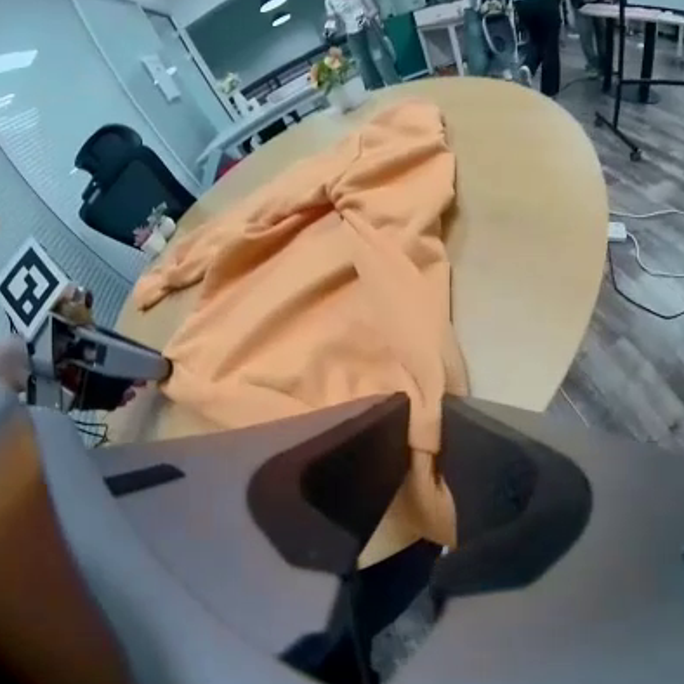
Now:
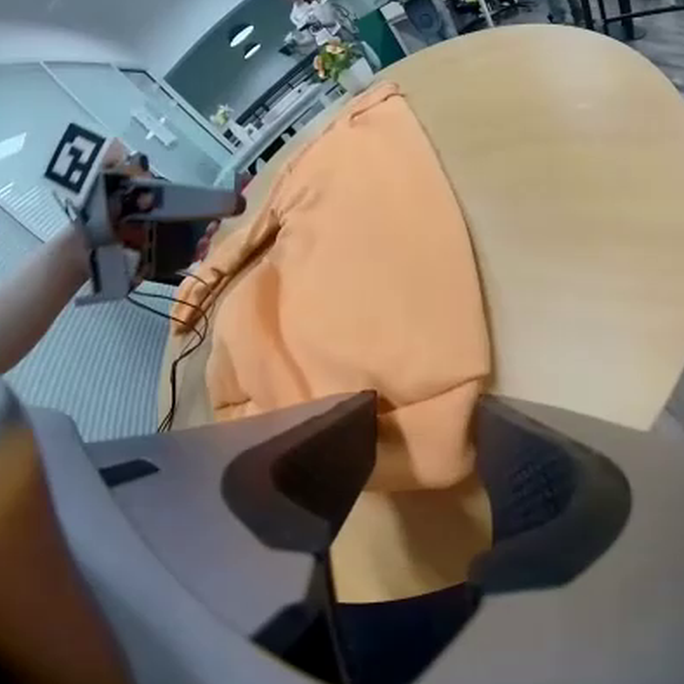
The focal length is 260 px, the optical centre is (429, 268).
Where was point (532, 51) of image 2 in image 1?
[500, 124]
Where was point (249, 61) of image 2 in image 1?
[274, 30]
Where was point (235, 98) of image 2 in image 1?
[248, 66]
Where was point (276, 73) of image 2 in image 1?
[297, 50]
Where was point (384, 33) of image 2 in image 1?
[411, 39]
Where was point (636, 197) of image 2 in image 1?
[484, 353]
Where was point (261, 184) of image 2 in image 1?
[236, 179]
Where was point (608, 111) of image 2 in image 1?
[519, 235]
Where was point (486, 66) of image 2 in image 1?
[453, 130]
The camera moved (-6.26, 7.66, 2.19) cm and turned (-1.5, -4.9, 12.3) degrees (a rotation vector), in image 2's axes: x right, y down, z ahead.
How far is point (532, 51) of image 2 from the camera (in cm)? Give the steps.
In image 1: (500, 124)
Lens distortion: too large to triangulate
Estimated depth ≈ 27.9 cm
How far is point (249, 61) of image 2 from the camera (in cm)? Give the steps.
In image 1: (274, 30)
Lens distortion: too large to triangulate
Estimated depth ≈ 271.8 cm
